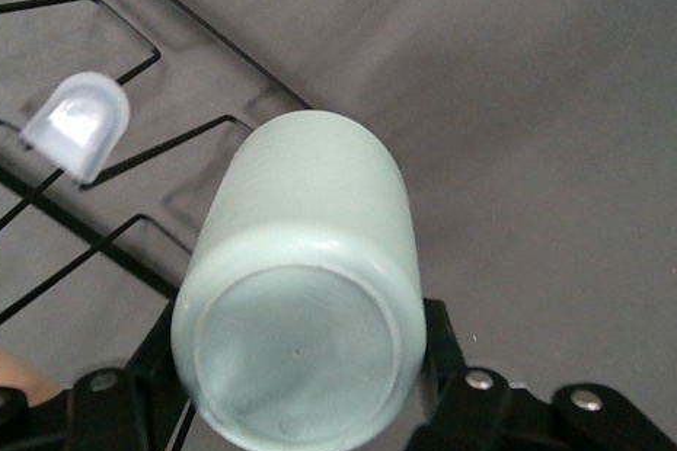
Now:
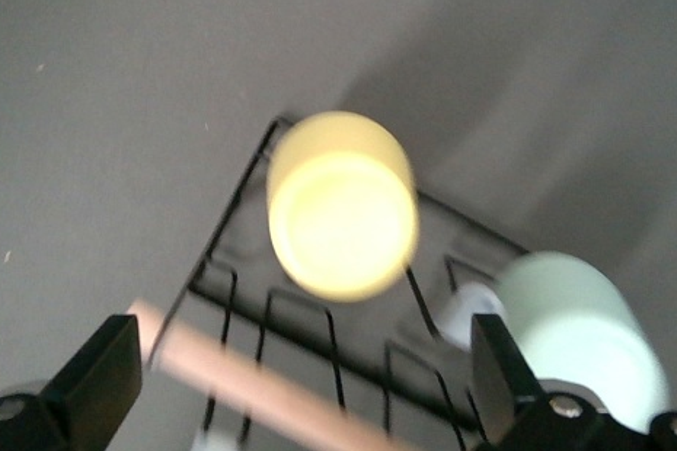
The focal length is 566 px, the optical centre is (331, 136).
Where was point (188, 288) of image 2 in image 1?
out of view
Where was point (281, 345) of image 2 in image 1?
[9, 196]
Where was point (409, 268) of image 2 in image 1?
[184, 125]
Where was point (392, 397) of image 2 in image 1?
[144, 285]
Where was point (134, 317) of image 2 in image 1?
on the gripper
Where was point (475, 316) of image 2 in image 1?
on the gripper
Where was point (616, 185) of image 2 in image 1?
[463, 68]
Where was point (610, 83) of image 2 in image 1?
out of view
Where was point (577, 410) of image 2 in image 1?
on the gripper
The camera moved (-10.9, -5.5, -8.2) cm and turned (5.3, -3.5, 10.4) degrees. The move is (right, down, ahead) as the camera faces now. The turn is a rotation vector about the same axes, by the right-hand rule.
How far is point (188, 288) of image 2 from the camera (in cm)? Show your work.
In image 1: out of view, so can't triangulate
Depth by eye ≈ 37.4 cm
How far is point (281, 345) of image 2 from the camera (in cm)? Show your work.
In image 1: (9, 196)
Lens distortion: small
With the camera's turn undone = (9, 196) rotated by (-5.3, 3.5, -10.4) degrees = (68, 300)
Shift in x = 68 - 281 = -213 px
Pixels from centre = 68 - 331 = -263 px
Depth = (focal length * move right - pixels from centre * move ahead) / shift = (566 * (-10.9) - (-263) * (-8.2)) / (-213) = (-6169.4 - 2156.6) / (-213) = -8326 / (-213) = 39.1 cm
